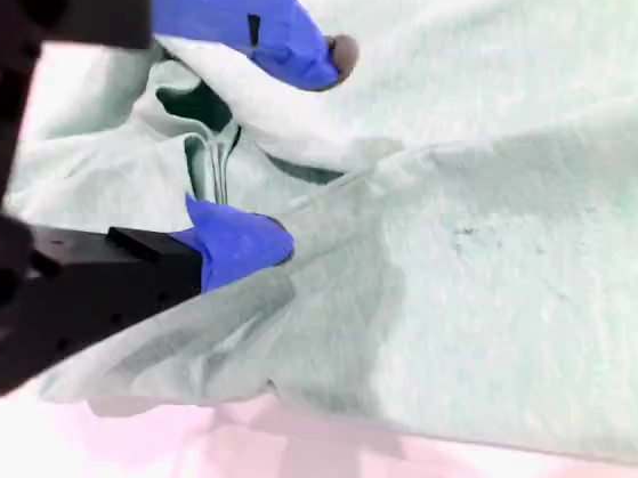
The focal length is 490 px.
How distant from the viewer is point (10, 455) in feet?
0.855

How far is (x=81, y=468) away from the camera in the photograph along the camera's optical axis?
225 mm

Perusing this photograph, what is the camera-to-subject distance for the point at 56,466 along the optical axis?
236 millimetres

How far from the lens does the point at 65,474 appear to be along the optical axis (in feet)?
0.759

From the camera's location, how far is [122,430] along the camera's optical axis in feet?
0.701

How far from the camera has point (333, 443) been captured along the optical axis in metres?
0.152

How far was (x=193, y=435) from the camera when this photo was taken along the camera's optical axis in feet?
0.620

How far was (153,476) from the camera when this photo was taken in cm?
19.7

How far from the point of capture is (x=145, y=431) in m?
0.205

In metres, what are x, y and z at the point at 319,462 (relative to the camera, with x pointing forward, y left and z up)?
(0.154, 0.000, -0.076)
